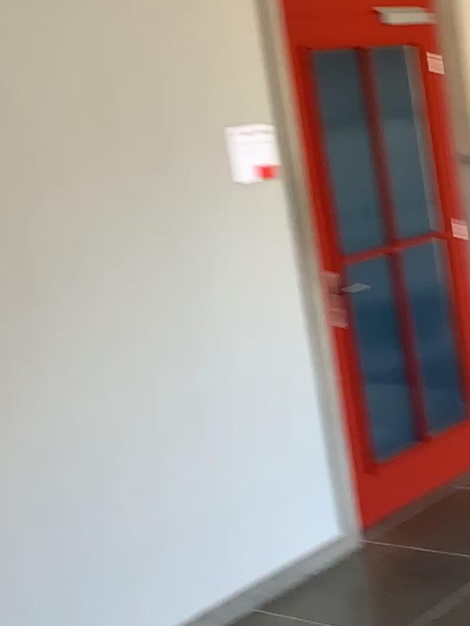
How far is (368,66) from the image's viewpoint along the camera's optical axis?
16.0 ft

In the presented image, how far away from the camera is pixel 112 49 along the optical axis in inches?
152

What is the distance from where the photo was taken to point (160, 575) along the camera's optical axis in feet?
13.0

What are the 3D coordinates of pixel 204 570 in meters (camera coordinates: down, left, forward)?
(0.88, 0.10, 4.11)

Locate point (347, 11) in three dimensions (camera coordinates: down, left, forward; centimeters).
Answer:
(-125, -46, 477)

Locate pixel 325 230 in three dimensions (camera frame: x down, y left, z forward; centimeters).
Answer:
(-33, -36, 460)

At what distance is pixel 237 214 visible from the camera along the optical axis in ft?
14.0

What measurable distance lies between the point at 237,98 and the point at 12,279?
1199mm

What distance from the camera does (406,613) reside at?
394 centimetres

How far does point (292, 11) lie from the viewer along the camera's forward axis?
14.8 ft

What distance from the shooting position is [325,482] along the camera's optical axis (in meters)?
4.59

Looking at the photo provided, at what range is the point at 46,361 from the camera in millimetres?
3661

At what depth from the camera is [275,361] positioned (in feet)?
14.4
